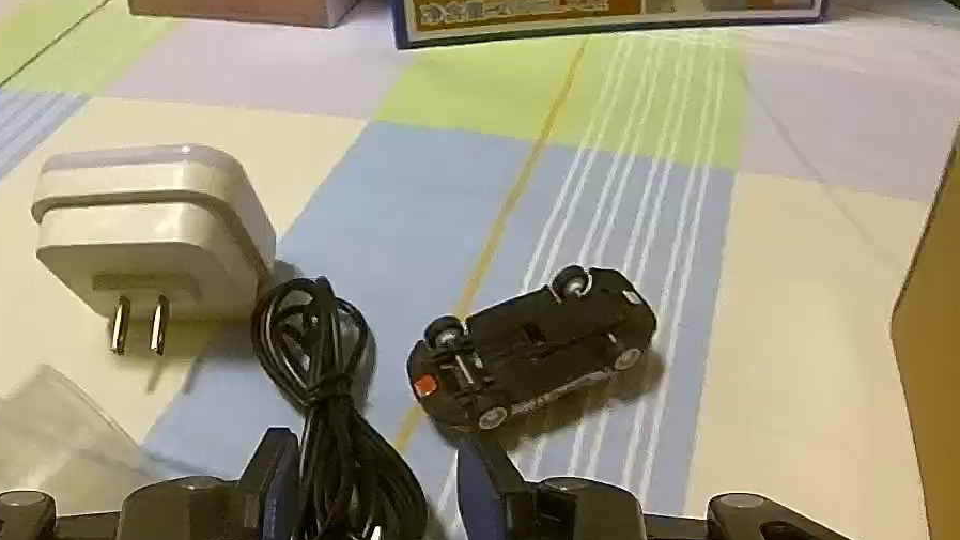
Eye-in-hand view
[request] How far should the jaws open to grab the white plug adapter near <167, 229>?
Options: 132 mm | 69 mm | 36 mm | 19 mm
[reply] 69 mm
[request] What is the longest measurement of the black toy car near <529, 350>?
Options: 66 mm | 18 mm | 35 mm
[reply] 66 mm
